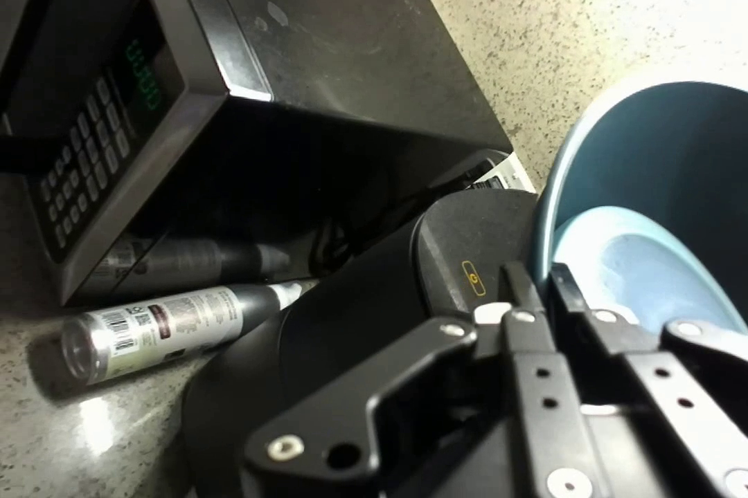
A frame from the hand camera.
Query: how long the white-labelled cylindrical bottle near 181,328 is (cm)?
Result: 21.9 cm
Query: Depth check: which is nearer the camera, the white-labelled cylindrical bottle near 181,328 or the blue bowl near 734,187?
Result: the blue bowl
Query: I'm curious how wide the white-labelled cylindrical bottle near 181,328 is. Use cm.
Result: 5.0 cm
